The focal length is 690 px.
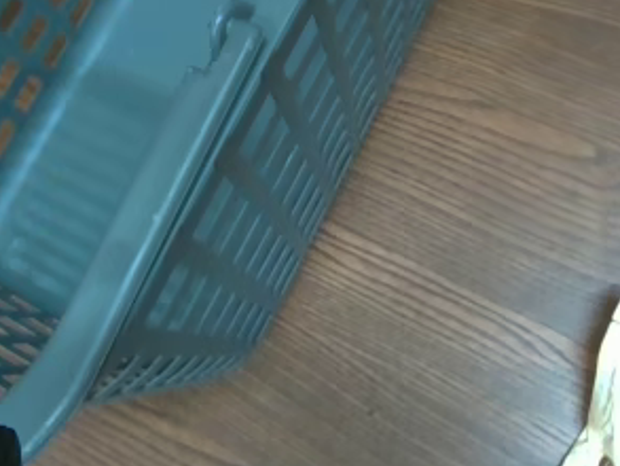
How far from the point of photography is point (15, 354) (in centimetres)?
36.2

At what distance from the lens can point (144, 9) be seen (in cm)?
51.4

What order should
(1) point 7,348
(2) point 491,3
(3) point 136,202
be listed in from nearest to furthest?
1. (3) point 136,202
2. (1) point 7,348
3. (2) point 491,3

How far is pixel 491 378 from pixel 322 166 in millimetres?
171

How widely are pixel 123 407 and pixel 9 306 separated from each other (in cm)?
9.9

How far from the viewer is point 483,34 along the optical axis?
476 mm

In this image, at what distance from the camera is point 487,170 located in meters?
0.45

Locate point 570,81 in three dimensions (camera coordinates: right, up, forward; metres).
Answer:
(0.176, 0.102, 0.454)

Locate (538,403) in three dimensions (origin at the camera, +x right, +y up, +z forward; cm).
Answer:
(13.7, -10.2, 41.0)

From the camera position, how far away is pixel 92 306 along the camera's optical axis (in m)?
0.18

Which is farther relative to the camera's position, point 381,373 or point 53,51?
point 53,51

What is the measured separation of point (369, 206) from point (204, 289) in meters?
0.20

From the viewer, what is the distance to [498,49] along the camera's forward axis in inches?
18.54

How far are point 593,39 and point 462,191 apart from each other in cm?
14.0

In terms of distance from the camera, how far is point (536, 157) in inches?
17.57

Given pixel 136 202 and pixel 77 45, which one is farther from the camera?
pixel 77 45

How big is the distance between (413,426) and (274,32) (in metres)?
0.30

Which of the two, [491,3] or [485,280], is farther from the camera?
[491,3]

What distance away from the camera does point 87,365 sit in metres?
0.18

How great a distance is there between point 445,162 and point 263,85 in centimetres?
24.7

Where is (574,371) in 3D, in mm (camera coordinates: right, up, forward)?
(159, -83, 409)

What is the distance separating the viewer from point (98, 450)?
0.47 metres

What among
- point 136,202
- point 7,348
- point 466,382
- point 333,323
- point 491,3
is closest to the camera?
point 136,202
